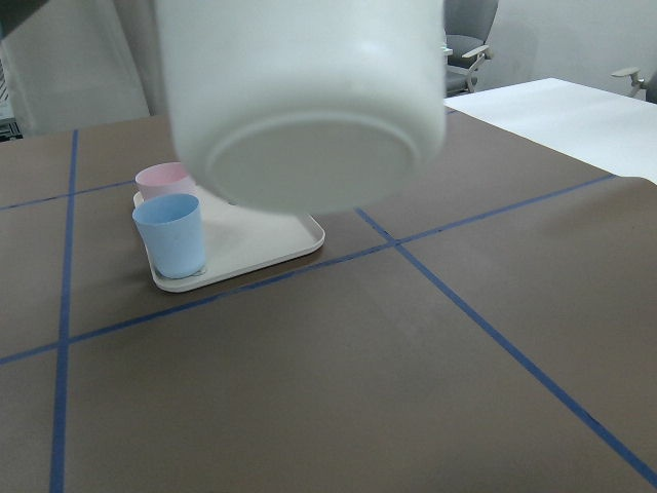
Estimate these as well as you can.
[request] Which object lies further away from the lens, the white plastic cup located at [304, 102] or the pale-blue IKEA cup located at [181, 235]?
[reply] pale-blue IKEA cup
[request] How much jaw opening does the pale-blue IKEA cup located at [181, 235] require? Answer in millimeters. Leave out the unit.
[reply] 67
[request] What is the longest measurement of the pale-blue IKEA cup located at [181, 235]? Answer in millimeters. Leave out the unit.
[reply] 104
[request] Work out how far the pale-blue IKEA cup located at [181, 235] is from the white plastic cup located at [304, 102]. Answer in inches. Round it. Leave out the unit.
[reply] 17
